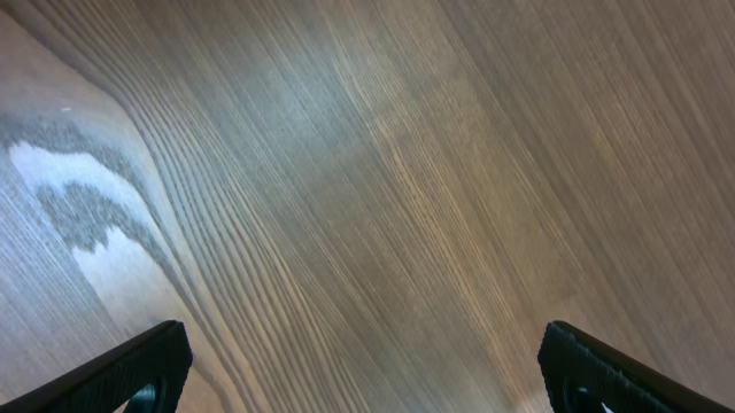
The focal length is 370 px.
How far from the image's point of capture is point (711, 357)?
0.367 meters

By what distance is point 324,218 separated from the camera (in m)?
0.324

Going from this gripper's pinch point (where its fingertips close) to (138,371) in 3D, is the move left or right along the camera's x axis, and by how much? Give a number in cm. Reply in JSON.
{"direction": "left", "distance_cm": 4.6}

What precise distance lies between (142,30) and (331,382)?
13.35 inches

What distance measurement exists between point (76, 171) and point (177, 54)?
127 mm

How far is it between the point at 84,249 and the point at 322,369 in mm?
225

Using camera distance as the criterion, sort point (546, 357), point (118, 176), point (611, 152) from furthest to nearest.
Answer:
point (611, 152)
point (118, 176)
point (546, 357)

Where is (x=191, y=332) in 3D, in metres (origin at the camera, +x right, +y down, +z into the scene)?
(-0.153, 0.107, 0.318)

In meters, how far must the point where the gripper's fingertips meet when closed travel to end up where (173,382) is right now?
0.047

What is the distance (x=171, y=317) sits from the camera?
0.316 m

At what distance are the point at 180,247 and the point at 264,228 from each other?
0.071 meters

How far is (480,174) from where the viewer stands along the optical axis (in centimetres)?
33.6

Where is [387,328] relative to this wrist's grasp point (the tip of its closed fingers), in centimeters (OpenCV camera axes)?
(1.7, 7.5, 23.9)

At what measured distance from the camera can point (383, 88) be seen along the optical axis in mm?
323

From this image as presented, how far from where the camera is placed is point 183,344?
95 mm

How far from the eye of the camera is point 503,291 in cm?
34.3

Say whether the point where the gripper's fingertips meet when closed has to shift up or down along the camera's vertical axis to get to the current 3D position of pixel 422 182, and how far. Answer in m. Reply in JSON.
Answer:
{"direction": "up", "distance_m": 0.056}

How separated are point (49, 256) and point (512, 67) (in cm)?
42.7

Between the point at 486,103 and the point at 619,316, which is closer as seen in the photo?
the point at 486,103

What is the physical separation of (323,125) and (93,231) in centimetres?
21.0

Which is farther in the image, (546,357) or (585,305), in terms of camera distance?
(585,305)

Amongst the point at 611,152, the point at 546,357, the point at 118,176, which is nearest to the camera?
the point at 546,357

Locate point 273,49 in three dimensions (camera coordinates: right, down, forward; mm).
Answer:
(-80, -133, 313)

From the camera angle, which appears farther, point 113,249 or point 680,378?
point 680,378

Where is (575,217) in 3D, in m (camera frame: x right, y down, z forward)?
(0.193, 0.009, 0.346)

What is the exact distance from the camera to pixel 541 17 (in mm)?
334

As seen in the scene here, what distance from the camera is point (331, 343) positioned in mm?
330
